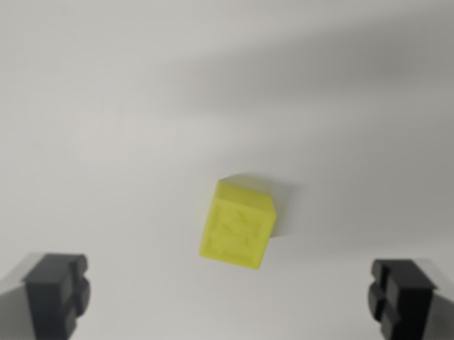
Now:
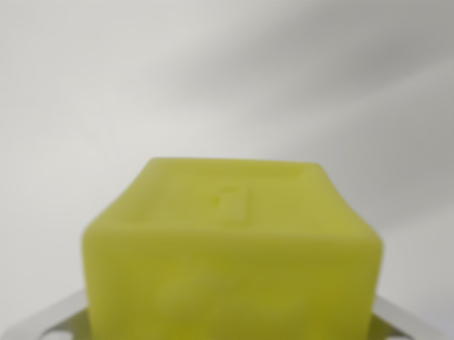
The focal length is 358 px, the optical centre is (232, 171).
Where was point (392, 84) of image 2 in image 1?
[388, 211]
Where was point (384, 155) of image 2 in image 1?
[367, 271]
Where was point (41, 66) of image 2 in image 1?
[60, 117]
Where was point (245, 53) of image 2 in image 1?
[260, 152]
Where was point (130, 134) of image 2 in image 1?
[131, 198]
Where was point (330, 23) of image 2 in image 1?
[345, 145]
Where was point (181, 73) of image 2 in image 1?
[196, 155]
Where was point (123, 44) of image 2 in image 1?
[146, 117]
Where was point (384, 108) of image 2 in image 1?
[376, 229]
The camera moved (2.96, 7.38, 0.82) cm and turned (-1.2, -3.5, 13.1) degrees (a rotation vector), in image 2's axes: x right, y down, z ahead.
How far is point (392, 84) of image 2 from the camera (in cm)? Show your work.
Match in image 1: (388, 211)
Lens distortion: small
Corrected for the turn = (388, 211) rotated by (1.2, 3.5, -13.1) degrees = (419, 165)
Parallax in y = 165 - 84 = 81 px
Pixels from centre = 165 - 171 = -6 px
Depth = (focal length * move down - pixels from centre * move ahead) / parallax = (358 * 7.38 - (-6) * 0.82) / 81 = (2642.04 - (-4.92)) / 81 = 2646.96 / 81 = 32.7 cm
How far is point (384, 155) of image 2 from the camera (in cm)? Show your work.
Match in image 1: (367, 271)
Lens distortion: small
Corrected for the turn = (367, 271) rotated by (1.2, 3.5, -13.1) degrees = (411, 229)
Parallax in y = 229 - 155 = 74 px
Pixels from centre = 229 - 171 = 58 px
Depth = (focal length * move down - pixels from centre * move ahead) / parallax = (358 * 7.38 - 58 * 0.82) / 74 = (2642.04 - 47.56) / 74 = 2594.48 / 74 = 35.1 cm
